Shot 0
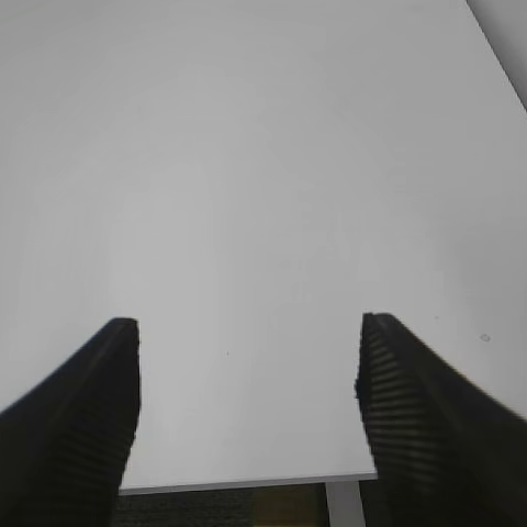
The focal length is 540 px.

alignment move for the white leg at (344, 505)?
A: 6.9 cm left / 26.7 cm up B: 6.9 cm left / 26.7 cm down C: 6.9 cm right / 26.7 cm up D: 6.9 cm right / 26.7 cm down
D
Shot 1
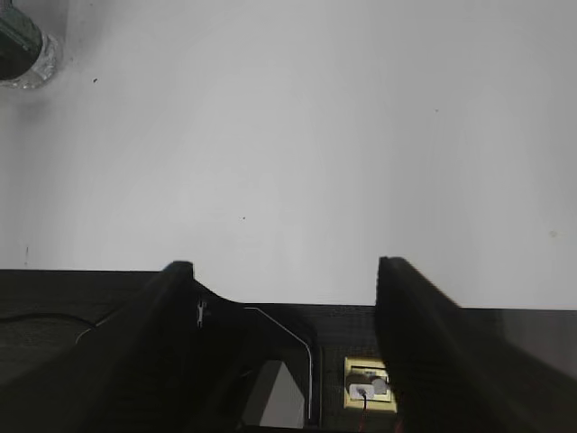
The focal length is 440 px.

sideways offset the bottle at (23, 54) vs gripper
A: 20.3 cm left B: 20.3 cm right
A
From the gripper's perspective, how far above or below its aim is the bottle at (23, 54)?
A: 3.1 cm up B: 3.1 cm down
A
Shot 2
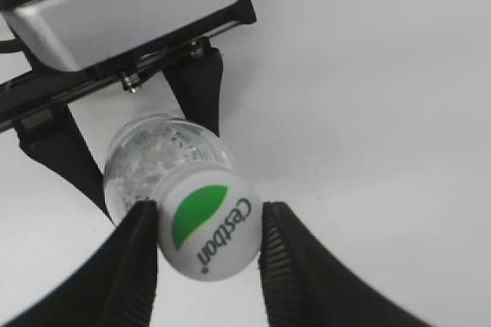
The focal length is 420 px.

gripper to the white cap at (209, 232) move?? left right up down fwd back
0.1 cm left / 0.8 cm up / 1.0 cm back
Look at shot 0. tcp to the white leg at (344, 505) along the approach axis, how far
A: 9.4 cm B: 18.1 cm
B
